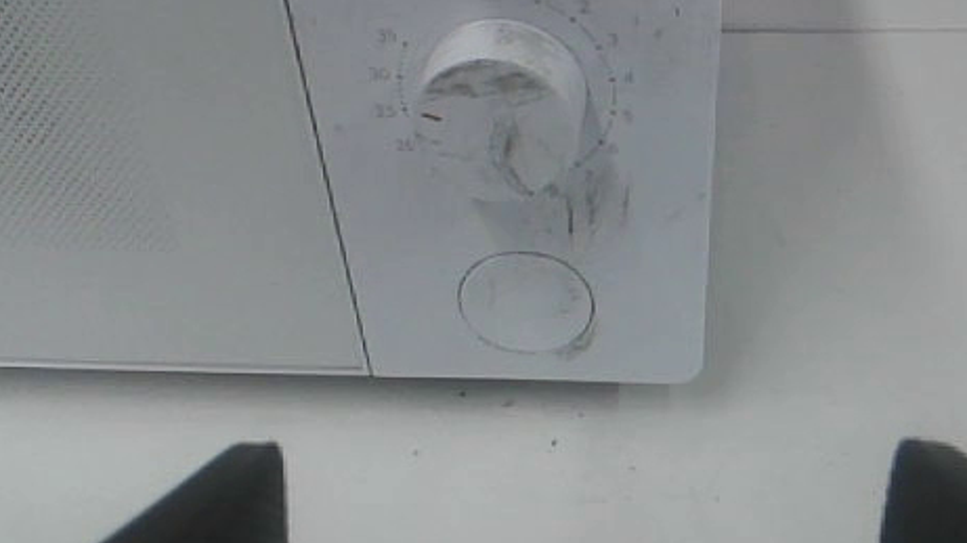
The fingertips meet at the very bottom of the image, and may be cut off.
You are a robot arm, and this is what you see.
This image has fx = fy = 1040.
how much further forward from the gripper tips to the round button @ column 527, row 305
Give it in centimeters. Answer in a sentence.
To be level with the round button @ column 527, row 305, the gripper must still advance 15.4 cm.
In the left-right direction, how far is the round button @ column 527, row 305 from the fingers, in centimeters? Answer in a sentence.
The sideways correction needed to align the end effector with the round button @ column 527, row 305 is 1.2 cm to the left.
